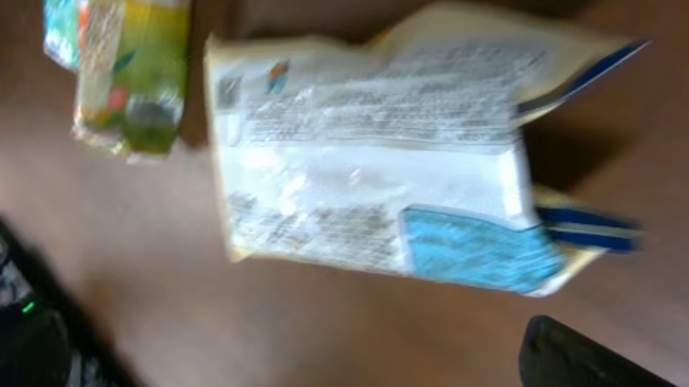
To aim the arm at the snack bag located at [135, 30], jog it 3.9 inches to the left and 1.1 inches up.
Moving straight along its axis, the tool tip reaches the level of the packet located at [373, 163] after 3.8 inches.
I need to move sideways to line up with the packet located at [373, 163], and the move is 1.2 inches to the right.
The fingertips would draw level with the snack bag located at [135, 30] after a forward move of 8.8 inches.
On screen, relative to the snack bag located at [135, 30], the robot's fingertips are lower.
